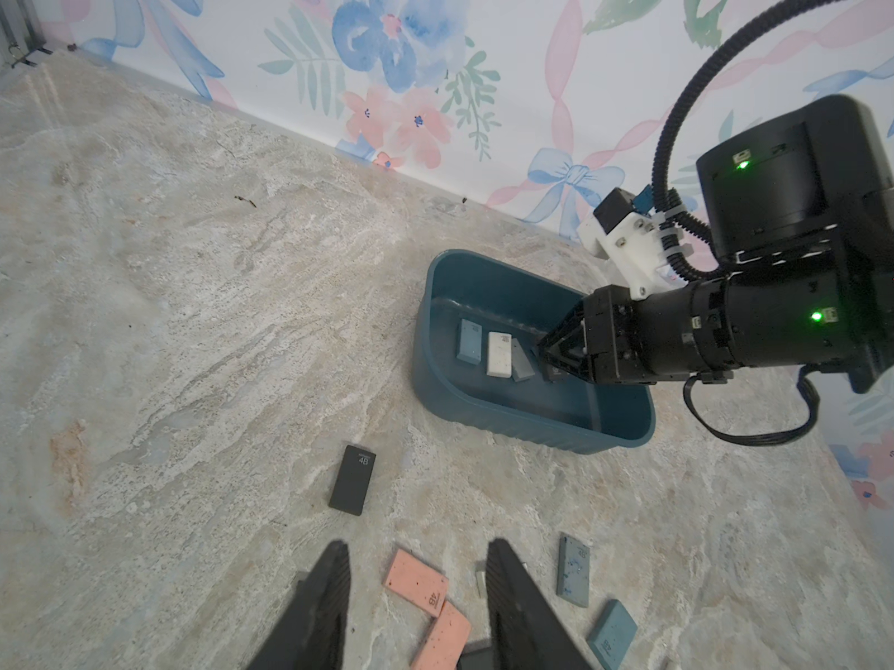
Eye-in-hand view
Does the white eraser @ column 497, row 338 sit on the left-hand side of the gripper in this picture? No
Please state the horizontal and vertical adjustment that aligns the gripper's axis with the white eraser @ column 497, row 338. Right 8.1 cm / down 9.2 cm
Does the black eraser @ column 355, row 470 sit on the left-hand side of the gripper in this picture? Yes
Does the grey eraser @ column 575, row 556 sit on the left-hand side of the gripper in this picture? No
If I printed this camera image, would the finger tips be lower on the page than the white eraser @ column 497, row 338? Yes
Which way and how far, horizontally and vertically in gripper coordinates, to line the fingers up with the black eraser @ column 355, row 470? Left 5.1 cm / down 12.8 cm
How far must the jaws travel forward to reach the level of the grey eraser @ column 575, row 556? Approx. 14.7 cm
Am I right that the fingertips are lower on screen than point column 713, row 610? No
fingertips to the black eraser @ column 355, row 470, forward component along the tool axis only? Approx. 15.5 cm
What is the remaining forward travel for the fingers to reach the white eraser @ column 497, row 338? Approx. 29.7 cm
